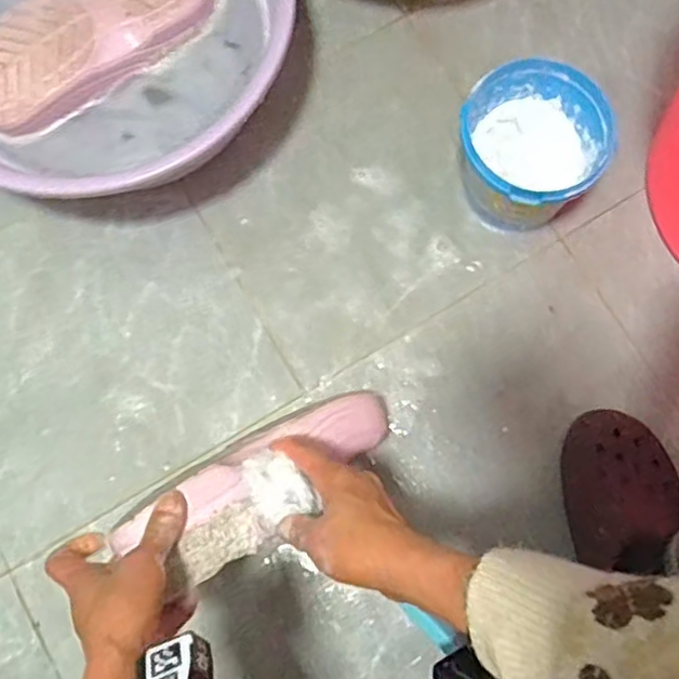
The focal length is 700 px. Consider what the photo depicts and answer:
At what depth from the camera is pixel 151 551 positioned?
449 millimetres

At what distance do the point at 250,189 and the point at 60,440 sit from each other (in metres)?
0.298

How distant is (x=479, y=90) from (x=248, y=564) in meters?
0.467

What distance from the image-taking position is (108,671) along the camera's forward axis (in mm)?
385

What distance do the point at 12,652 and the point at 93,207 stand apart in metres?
0.408

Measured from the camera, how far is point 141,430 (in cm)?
67.3

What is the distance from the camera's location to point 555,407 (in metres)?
0.653

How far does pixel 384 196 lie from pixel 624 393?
0.306 meters

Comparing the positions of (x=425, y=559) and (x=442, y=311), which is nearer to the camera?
(x=425, y=559)

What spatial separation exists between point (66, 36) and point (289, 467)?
1.431ft

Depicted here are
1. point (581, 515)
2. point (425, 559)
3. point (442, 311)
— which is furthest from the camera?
point (442, 311)

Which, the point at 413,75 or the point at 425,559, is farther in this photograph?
the point at 413,75

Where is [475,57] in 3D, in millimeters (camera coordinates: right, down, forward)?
(146, -304, 726)

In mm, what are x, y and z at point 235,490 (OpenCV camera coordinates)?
(-72, 106, 507)

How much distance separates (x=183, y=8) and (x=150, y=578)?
1.605 feet

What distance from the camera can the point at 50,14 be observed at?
63.7 cm

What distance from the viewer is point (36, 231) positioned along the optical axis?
718 millimetres

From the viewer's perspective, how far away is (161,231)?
705 millimetres

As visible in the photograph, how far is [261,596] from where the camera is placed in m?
0.635

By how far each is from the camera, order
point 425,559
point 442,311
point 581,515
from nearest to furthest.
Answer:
point 425,559 < point 581,515 < point 442,311

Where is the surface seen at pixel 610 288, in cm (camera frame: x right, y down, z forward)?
(27.0, -5.1, 67.3)

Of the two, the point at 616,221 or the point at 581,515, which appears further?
the point at 616,221

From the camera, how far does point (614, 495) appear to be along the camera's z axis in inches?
22.48
